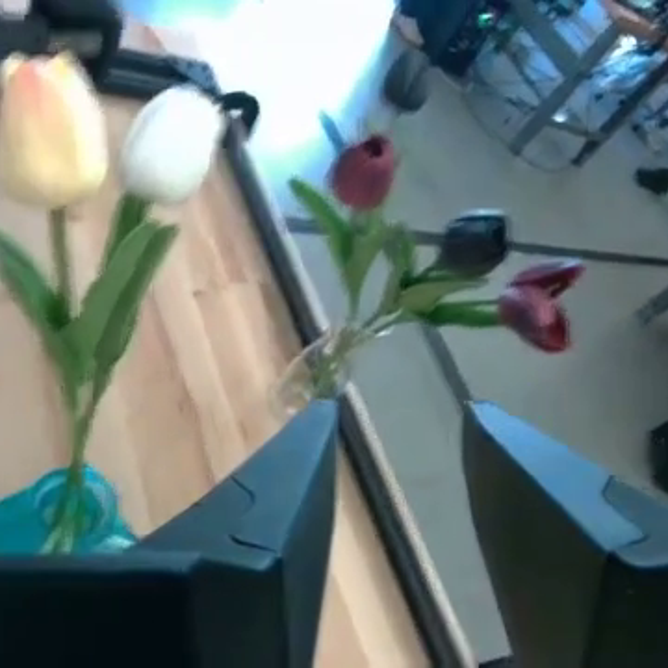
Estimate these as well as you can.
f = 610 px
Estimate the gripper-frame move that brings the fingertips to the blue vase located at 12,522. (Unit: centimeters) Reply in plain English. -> Measured from the fingertips in the tool frame, the blue vase located at 12,522 lies 19.6 centimeters left, 15.4 centimeters down and 16.9 centimeters forward.
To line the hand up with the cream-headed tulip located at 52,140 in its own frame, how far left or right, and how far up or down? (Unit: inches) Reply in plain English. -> In the end effector's frame, pointing the fingers straight at the cream-headed tulip located at 52,140 calls for a shift of 4.2 inches left and 1.8 inches up.
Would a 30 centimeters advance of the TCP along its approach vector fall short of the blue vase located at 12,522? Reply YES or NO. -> NO.
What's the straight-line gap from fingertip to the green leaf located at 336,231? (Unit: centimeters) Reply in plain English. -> From the end effector fingertips to the green leaf located at 336,231 it is 27.2 centimeters.
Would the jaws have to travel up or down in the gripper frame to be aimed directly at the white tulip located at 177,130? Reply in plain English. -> For pointing at the white tulip located at 177,130, the required vertical shift in the gripper's frame is up.
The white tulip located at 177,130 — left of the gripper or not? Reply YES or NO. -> YES.
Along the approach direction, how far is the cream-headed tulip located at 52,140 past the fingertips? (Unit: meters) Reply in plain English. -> The remaining forward travel before the fingers are even with the cream-headed tulip located at 52,140 is 0.101 meters.
